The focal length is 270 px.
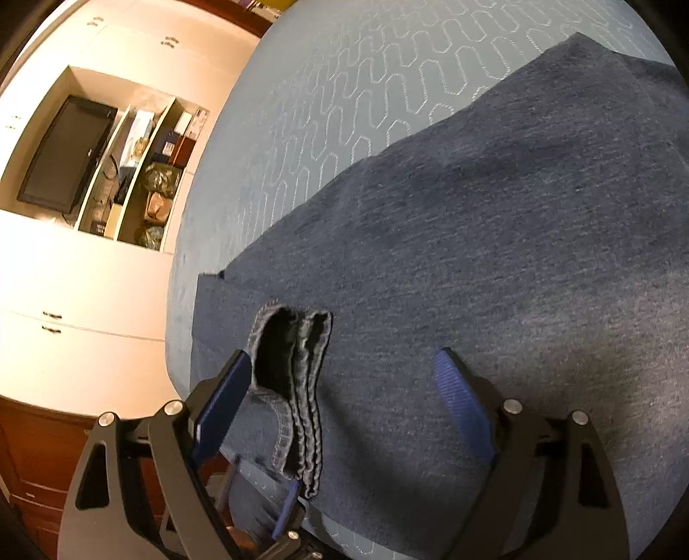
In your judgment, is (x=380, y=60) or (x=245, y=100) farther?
(x=245, y=100)

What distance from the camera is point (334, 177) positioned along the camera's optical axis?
0.622 ft

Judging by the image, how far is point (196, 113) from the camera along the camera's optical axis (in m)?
1.286

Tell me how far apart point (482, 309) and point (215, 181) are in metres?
0.494

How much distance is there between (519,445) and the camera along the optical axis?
0.051 m

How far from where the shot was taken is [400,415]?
11.7 cm

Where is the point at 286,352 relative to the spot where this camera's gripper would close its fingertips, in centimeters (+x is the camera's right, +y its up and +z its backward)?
(-3.8, -0.7, -3.0)

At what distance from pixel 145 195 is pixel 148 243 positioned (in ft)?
0.950

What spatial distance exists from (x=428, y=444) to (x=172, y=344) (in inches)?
22.08

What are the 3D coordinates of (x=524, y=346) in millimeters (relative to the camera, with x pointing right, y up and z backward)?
(69, -24, -83)

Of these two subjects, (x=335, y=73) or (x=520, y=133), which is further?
(x=335, y=73)

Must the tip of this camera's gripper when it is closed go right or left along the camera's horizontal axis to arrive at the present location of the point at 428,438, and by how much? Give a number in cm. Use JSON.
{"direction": "right", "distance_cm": 3.8}

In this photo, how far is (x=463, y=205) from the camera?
4.31 inches

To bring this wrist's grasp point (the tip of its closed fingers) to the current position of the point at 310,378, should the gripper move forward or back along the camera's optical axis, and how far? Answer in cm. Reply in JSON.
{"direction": "forward", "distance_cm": 2.5}

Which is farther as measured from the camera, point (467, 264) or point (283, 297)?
point (283, 297)

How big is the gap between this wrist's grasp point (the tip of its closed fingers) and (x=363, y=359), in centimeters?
1.3

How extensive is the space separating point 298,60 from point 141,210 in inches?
52.88

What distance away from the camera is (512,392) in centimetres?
8.3

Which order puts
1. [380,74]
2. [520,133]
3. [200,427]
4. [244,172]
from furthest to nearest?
[244,172] > [380,74] > [520,133] > [200,427]

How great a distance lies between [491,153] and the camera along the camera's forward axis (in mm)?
100

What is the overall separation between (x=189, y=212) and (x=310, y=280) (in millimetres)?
540

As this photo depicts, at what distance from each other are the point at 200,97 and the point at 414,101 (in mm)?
1903

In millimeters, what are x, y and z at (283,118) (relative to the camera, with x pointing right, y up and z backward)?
(-79, 213, -289)

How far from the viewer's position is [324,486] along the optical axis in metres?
0.139

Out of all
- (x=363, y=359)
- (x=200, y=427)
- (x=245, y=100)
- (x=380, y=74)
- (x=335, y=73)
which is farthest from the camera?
(x=245, y=100)

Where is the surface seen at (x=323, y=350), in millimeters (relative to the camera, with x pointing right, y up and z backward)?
(-13, -40, -155)

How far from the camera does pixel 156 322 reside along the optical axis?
1163 mm
